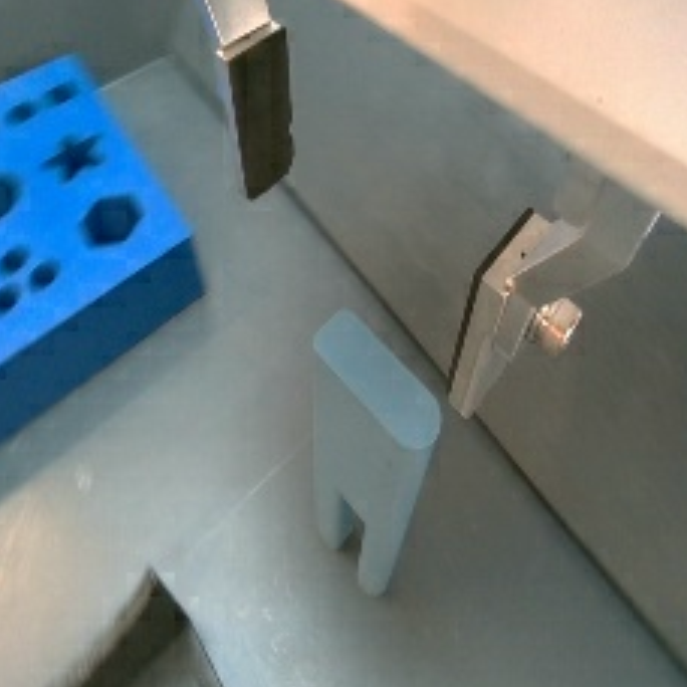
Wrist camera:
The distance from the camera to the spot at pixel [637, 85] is 66 mm.
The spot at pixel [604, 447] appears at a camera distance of 284 mm.
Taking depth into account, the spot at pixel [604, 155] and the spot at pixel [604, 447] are 255 mm apart.
